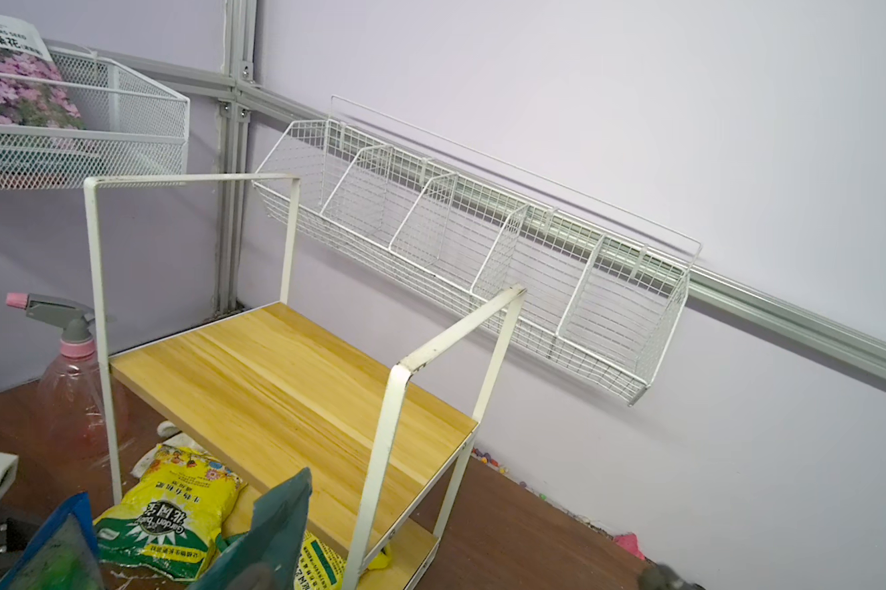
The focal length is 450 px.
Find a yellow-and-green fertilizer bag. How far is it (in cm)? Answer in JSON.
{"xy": [159, 528], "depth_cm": 45.6}
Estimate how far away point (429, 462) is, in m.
0.41
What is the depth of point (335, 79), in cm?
68.3
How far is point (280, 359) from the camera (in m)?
0.47
